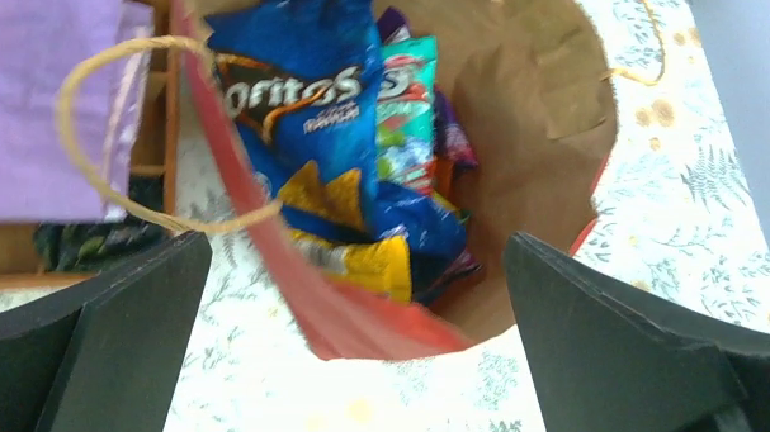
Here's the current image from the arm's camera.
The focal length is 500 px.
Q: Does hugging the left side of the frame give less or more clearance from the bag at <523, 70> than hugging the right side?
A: More
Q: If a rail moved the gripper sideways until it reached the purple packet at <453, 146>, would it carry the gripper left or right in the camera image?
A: Right
